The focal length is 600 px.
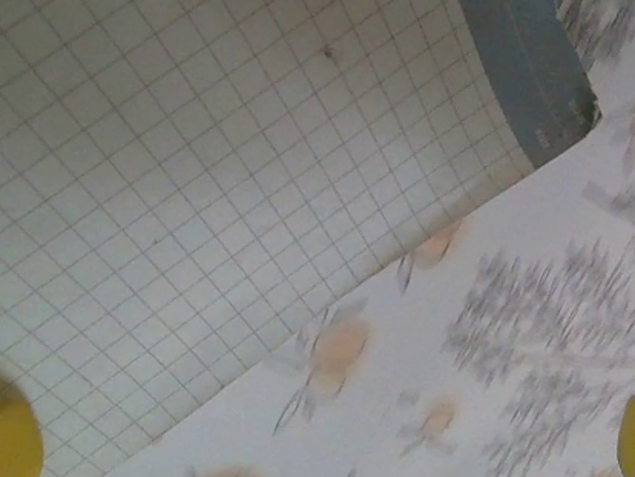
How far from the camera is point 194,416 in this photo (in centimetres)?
12.2

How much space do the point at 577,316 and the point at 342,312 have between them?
0.244 feet

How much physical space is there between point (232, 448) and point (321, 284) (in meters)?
0.042

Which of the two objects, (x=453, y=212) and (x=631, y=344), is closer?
(x=453, y=212)

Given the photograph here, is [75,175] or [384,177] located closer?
[75,175]

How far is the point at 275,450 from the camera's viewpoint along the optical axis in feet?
0.443

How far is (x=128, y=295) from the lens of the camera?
101 mm

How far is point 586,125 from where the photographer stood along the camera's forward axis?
13.1cm

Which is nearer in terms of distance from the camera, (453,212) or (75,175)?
(75,175)

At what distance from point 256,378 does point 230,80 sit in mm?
62

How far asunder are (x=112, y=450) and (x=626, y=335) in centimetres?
14.4

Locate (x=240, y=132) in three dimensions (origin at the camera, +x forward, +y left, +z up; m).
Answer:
(0.098, 0.013, 0.018)

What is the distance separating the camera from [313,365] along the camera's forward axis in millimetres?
130

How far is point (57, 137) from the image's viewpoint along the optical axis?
0.087 meters

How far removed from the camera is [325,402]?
0.446 ft

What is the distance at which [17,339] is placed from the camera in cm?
9.6

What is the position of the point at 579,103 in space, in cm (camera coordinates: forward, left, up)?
(12.8, -5.7, 2.9)

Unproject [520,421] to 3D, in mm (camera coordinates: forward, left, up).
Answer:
(171, -57, -51)

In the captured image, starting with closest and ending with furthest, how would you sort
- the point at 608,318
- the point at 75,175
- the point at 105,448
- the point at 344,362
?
the point at 75,175, the point at 105,448, the point at 344,362, the point at 608,318

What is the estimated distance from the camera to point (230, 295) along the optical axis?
11.0 cm

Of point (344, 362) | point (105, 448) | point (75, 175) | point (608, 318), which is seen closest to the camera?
point (75, 175)

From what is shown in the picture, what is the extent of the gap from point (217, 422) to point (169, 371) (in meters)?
0.020

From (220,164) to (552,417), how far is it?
13.2 centimetres
